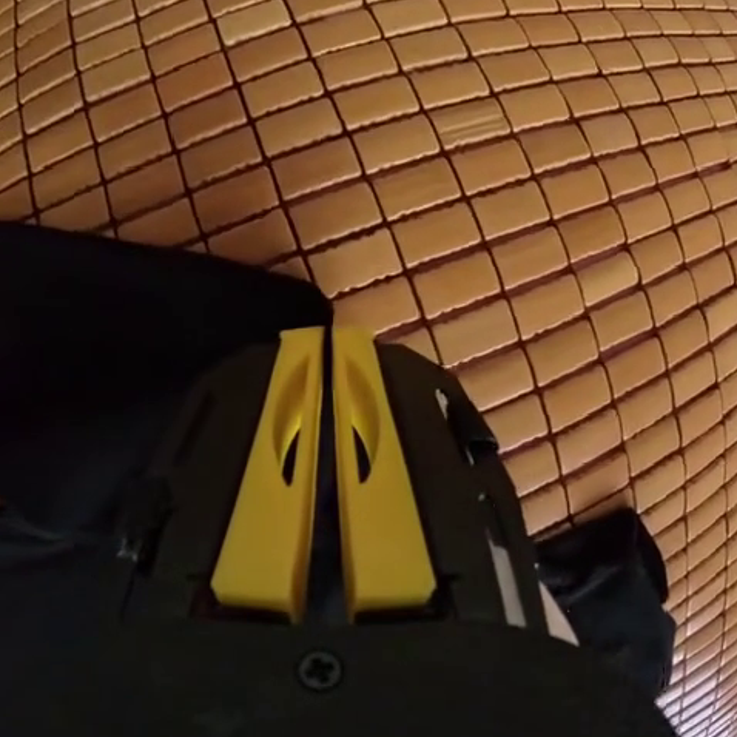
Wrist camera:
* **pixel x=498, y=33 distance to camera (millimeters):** 188
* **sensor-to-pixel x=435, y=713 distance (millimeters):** 43
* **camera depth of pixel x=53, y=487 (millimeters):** 179
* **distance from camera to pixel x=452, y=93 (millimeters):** 188
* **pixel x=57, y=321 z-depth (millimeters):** 173
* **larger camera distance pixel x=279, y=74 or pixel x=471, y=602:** pixel x=279, y=74
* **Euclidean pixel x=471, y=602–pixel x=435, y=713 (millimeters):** 20
